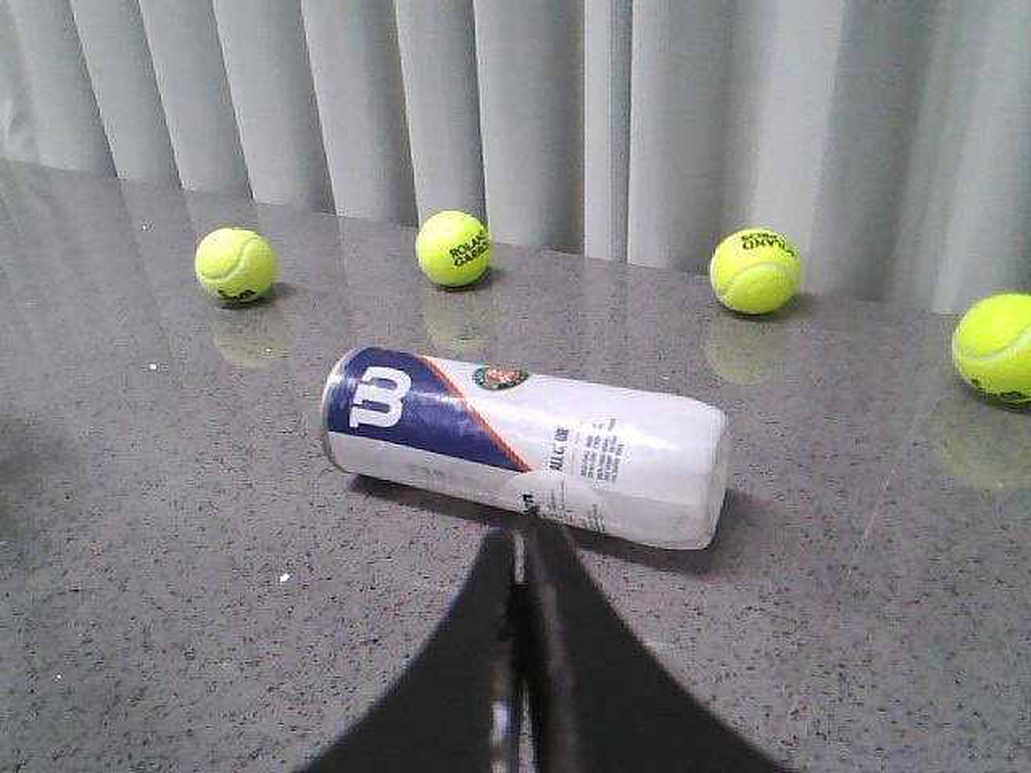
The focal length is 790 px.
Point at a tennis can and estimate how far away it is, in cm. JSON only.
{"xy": [621, 462], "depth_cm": 36.4}
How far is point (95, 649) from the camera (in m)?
0.36
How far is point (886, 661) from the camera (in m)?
0.33
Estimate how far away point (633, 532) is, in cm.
37.4
